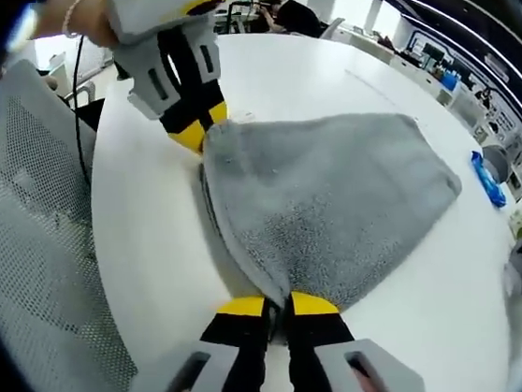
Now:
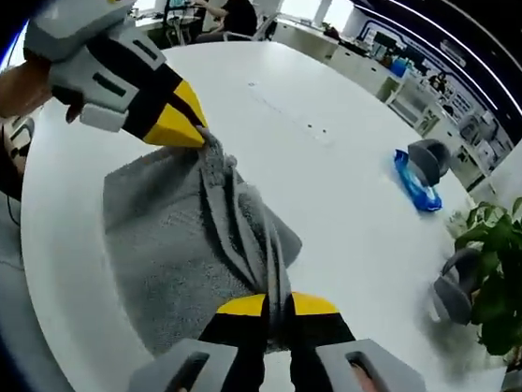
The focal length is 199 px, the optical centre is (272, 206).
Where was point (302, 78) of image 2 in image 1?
[391, 79]
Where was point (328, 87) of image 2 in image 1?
[412, 91]
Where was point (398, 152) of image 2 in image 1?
[474, 153]
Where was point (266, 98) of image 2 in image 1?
[377, 89]
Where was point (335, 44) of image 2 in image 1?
[390, 53]
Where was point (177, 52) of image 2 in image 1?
[270, 37]
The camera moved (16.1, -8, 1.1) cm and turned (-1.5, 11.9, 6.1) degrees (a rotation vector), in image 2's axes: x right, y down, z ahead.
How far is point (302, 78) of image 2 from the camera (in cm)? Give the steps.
In image 1: (391, 79)
Lens distortion: too large to triangulate
Depth ~ 54.8 cm
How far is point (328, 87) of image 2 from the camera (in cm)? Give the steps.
In image 1: (412, 91)
Lens distortion: too large to triangulate
Depth ~ 56.5 cm
